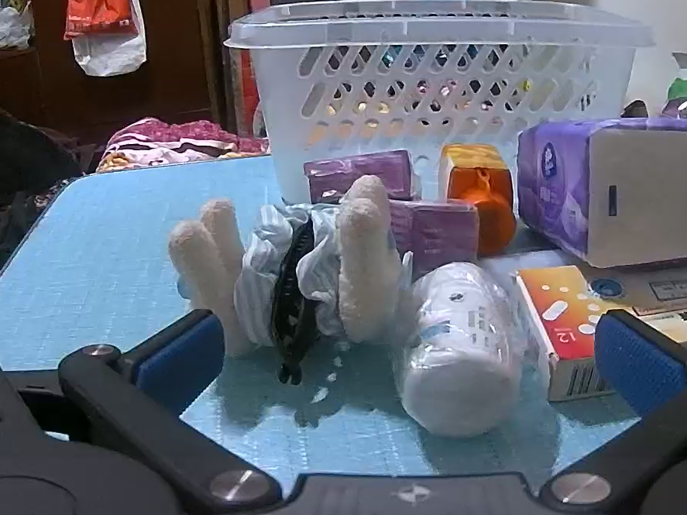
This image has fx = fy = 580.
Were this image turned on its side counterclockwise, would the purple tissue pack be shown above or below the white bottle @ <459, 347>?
above
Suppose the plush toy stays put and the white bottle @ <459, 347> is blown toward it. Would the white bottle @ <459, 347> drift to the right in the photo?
no
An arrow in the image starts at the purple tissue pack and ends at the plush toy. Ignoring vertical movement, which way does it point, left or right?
left
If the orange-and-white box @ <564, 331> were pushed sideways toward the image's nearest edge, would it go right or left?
right
